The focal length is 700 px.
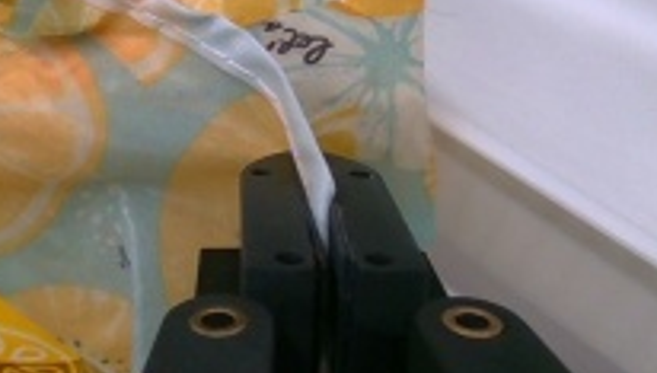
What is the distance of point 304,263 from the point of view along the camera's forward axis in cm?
8.2

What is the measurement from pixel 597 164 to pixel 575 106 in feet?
0.072

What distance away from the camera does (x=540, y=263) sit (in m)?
0.139

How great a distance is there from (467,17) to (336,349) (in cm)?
16.4

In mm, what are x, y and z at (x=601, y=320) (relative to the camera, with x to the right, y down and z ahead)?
(51, 25, 137)

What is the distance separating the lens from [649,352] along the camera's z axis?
134 mm

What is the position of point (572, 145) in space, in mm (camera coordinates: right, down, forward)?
(62, -11, 188)

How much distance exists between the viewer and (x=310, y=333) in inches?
3.21

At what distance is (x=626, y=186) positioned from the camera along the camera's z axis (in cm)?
17.8

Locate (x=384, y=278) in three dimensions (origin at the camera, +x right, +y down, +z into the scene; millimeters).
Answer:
(6, 10, 79)

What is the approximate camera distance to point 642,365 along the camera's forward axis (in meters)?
0.136

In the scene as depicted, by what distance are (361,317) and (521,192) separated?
62 millimetres

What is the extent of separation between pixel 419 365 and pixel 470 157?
70 millimetres

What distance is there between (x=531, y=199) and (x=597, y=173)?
0.059 m

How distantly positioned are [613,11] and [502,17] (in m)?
0.035

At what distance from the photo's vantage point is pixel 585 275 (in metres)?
0.133

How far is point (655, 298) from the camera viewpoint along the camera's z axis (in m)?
0.124

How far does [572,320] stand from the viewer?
14.2 cm
